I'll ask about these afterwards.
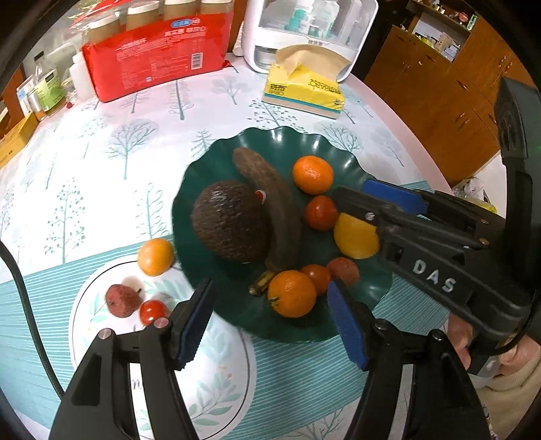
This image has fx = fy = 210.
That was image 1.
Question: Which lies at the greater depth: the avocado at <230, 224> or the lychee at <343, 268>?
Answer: the lychee

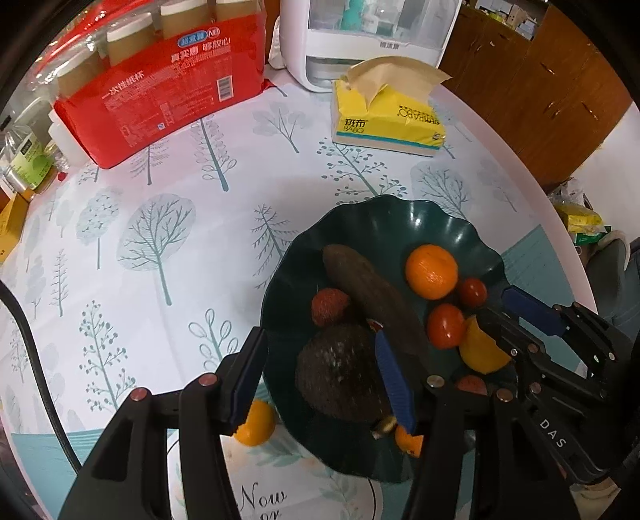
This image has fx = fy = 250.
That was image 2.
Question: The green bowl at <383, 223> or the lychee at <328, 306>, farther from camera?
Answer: the green bowl

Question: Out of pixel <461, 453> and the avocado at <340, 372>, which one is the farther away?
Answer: the avocado at <340, 372>

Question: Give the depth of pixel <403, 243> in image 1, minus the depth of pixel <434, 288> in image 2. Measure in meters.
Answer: -0.104 m

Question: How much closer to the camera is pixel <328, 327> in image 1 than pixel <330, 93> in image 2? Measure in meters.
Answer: 0.154 m

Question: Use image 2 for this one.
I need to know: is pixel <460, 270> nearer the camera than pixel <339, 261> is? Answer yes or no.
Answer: no

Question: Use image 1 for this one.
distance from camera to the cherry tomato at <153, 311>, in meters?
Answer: 0.140 m

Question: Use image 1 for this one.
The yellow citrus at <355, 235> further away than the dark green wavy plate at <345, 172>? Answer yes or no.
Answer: no

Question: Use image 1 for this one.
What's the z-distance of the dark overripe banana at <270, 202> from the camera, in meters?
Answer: 0.181 m

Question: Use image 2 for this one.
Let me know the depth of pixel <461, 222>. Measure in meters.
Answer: 0.207 m

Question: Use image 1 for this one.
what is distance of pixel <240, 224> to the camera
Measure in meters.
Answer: 0.151 m

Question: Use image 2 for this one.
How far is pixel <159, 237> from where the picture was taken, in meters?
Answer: 0.203 m

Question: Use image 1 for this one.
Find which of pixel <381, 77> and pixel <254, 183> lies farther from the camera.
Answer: pixel <381, 77>

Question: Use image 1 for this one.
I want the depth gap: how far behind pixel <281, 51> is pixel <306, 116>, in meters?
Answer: 0.074 m

